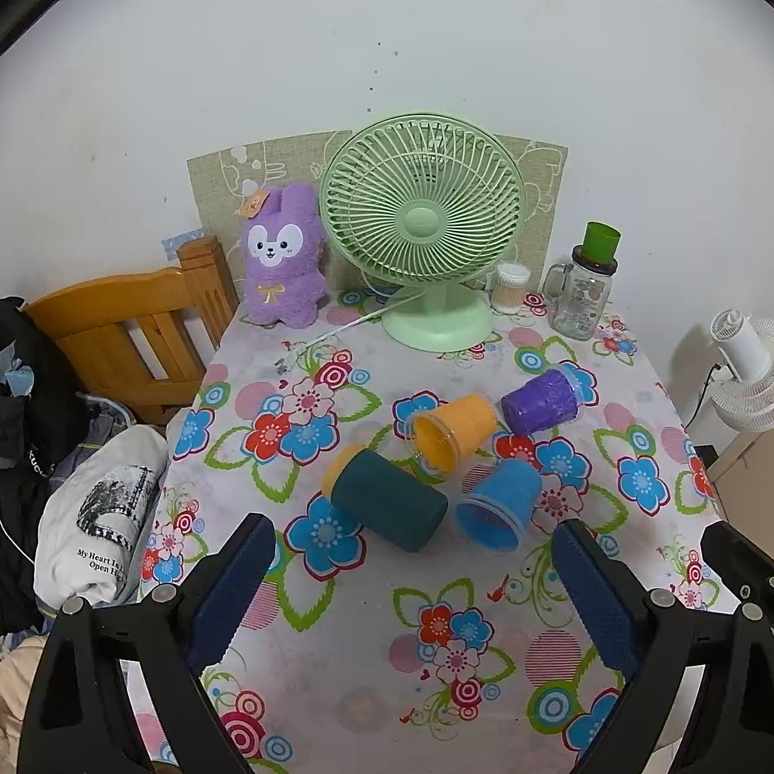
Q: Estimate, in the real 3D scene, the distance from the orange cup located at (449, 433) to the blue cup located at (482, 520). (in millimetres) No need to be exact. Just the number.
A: 98
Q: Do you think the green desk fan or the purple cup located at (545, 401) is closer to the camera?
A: green desk fan
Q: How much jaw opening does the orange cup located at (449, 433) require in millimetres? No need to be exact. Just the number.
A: 59
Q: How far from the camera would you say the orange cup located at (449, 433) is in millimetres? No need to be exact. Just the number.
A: 345
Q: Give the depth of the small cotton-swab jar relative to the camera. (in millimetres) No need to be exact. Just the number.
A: 538
